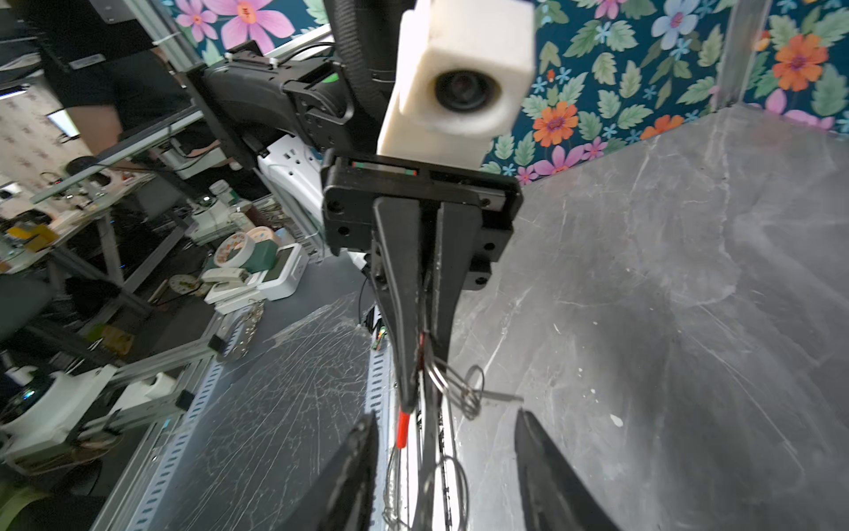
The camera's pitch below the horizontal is 40°.
